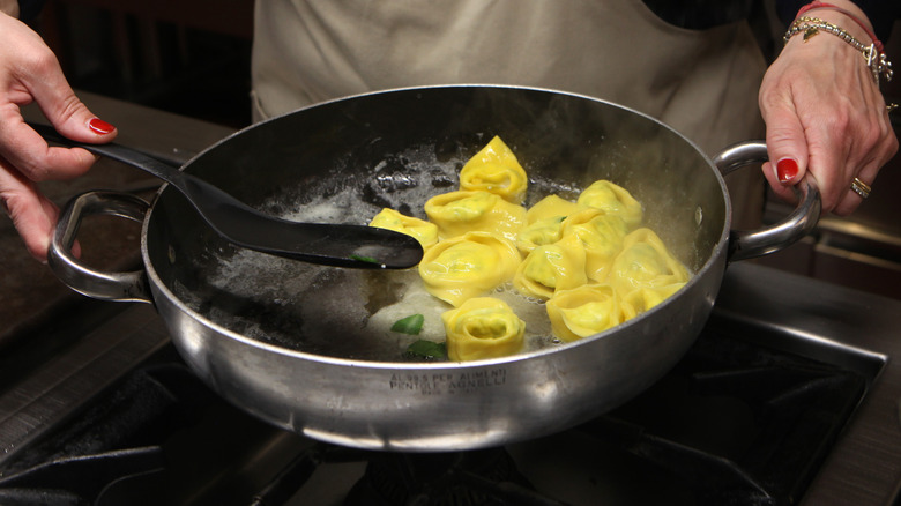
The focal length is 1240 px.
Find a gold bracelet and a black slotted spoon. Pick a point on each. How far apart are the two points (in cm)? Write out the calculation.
Gold bracelet: pixel (842, 34), depth ≈ 73.1 cm
Black slotted spoon: pixel (261, 224), depth ≈ 65.8 cm
Gap in the image plane ≈ 35.2 cm
Depth gap = 73.1 - 65.8 = 7.3 cm
Straight-line distance = √(gap in the image plane² + depth gap²) = √(35.2² + 7.3²) = 35.9 cm
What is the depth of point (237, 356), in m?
0.550
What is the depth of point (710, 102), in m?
0.886
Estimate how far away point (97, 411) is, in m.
0.668
